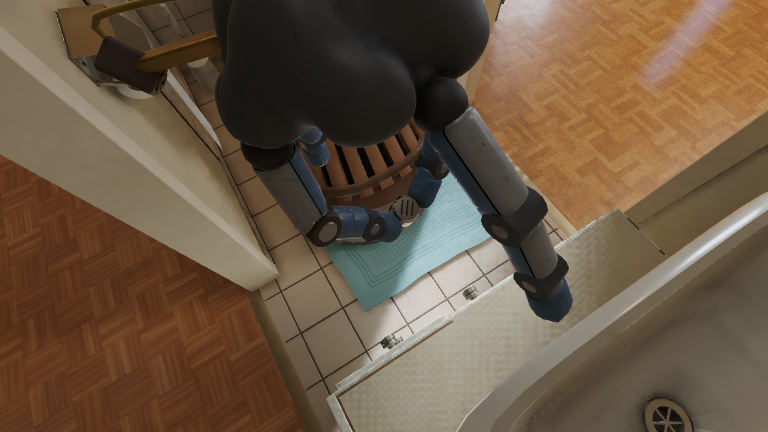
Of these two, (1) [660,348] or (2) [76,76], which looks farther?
(2) [76,76]

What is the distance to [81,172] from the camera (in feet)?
1.74

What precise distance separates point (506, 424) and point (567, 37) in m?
1.92

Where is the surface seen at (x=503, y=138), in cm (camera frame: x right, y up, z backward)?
(50.1, 32.5, -145.2)

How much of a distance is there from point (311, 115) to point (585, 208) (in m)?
1.42

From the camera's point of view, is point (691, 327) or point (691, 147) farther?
point (691, 147)

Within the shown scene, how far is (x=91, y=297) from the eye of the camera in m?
1.24

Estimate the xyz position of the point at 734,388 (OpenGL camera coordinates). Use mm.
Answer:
(396, -195, -391)

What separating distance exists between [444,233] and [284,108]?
118.5 centimetres

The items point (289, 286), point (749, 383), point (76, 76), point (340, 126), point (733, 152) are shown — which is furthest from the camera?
point (289, 286)

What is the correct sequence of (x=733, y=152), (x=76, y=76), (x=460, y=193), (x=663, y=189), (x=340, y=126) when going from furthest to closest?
(x=460, y=193) > (x=663, y=189) > (x=733, y=152) > (x=76, y=76) > (x=340, y=126)

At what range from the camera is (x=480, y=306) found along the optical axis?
63.0 cm

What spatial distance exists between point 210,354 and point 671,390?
1199mm

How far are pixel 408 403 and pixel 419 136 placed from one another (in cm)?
76.8

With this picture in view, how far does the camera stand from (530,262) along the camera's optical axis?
0.537 feet

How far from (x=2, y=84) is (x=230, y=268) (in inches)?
26.98

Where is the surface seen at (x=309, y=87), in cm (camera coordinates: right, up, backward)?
(-2.6, 4.4, -11.8)

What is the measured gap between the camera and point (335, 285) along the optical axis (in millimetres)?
1221

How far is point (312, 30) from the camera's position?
4.41 inches

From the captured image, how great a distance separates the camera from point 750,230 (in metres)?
0.32

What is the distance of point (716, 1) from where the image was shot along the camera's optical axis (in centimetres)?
174.5

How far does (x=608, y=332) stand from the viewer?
28.3cm

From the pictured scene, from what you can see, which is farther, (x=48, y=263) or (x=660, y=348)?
(x=48, y=263)
